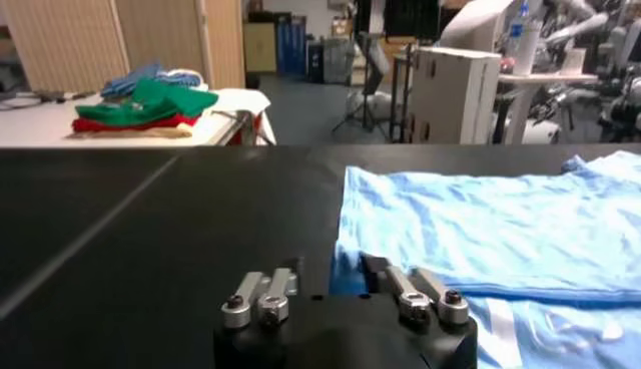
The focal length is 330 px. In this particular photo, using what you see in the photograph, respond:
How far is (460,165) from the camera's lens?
490 millimetres

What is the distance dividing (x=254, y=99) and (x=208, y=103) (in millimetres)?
232

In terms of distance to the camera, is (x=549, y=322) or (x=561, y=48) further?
(x=561, y=48)

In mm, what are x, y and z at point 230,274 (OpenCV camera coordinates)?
(-78, 77, 286)

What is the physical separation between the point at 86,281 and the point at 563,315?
1.229 feet

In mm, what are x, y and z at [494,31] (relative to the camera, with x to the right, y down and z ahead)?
(1121, -995, 2110)

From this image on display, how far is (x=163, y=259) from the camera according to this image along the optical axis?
0.31 meters

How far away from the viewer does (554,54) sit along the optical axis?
2.45 meters

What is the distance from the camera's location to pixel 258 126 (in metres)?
1.15

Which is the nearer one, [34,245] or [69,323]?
[69,323]

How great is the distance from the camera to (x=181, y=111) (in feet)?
2.12

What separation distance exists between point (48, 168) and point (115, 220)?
0.782ft

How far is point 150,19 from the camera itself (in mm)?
1840

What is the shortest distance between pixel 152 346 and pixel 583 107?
5051 millimetres

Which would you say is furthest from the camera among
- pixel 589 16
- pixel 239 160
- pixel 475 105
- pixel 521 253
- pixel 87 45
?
pixel 589 16

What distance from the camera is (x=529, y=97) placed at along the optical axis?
1.41 metres

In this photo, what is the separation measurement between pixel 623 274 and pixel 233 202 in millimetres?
384

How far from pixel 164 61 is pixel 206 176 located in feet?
5.92

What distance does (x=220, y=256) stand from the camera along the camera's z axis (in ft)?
1.01

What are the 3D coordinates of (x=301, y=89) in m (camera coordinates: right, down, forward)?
(-0.322, -1.621, 5.570)

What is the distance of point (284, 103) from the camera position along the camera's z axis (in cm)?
466.9

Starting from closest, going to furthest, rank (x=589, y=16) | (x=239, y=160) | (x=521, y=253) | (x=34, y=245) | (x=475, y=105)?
(x=521, y=253)
(x=34, y=245)
(x=239, y=160)
(x=475, y=105)
(x=589, y=16)

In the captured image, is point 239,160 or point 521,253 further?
point 239,160
